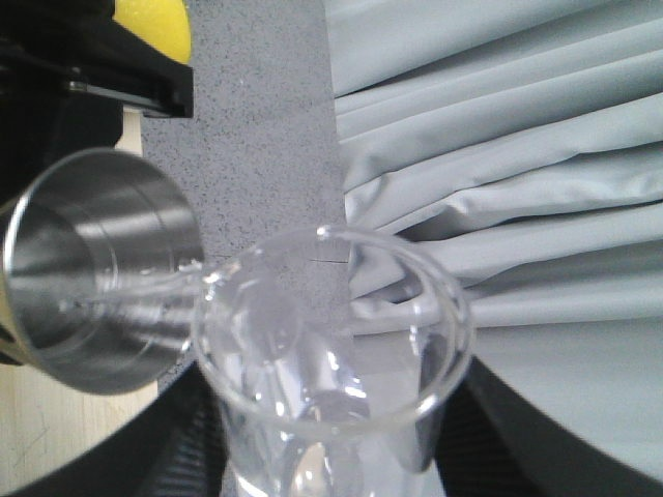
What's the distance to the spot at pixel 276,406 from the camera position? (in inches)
4.9 in from the camera.
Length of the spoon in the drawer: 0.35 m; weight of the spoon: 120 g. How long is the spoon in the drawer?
The spoon in the drawer is 0.35 m long.
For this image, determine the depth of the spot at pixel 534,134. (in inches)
About 20.0 in from the camera.
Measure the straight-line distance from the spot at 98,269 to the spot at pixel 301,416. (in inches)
~2.4 in
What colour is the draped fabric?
Light grey
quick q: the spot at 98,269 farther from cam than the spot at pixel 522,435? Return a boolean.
true
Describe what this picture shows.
A clear, open-topped container is seen close up near the gripper, with a shiny metal cup beside it and a speckled surface and folds of draped fabric behind.
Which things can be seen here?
A clear glass-like container, a shiny metal cup, draped fabric, a grey speckled surface, something yellow at the top edge, and black gripper parts.
